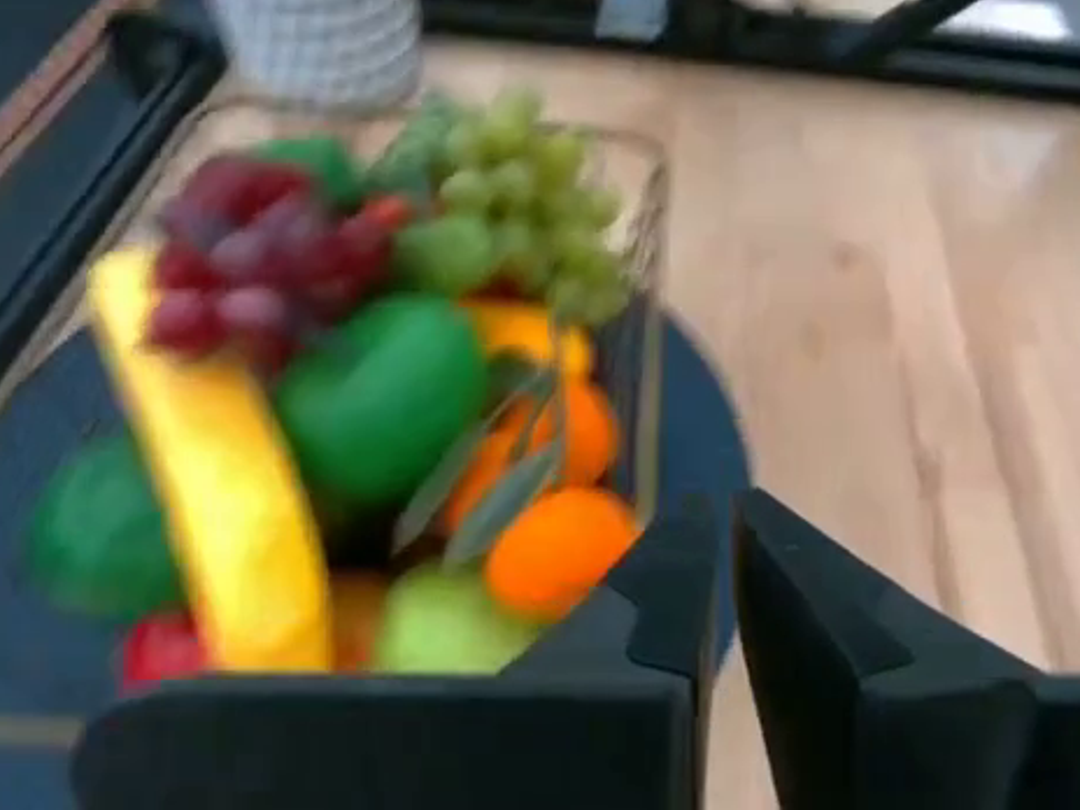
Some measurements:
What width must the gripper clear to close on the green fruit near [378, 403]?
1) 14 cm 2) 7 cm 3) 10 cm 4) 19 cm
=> 2)
